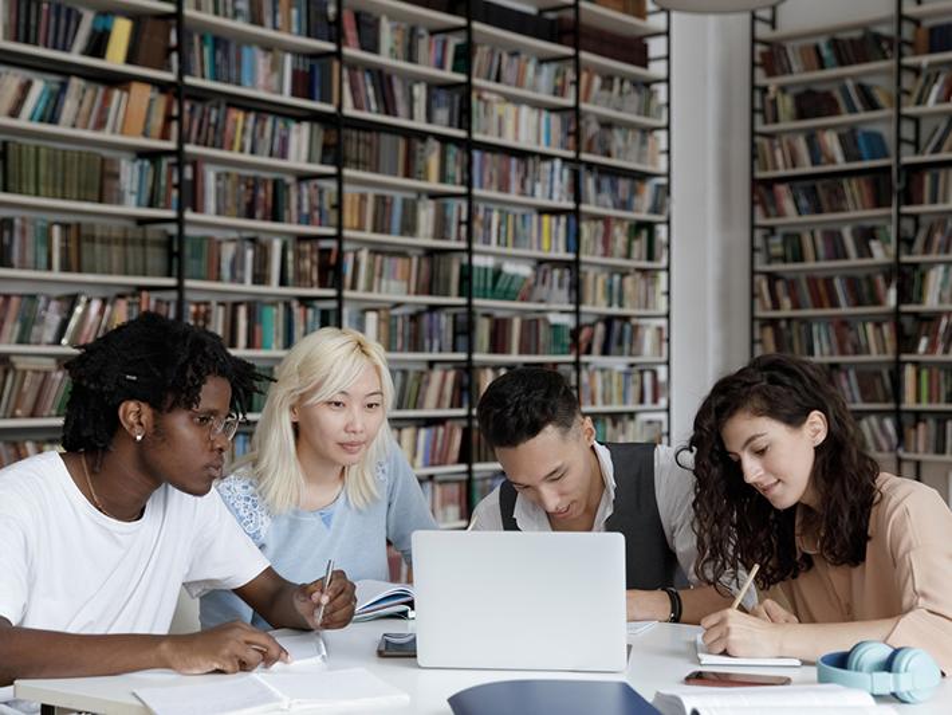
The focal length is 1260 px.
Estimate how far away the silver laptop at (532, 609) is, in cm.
186.1
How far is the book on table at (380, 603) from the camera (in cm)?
233.0
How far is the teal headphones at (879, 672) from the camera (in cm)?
170.4
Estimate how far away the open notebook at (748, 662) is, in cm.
190.2
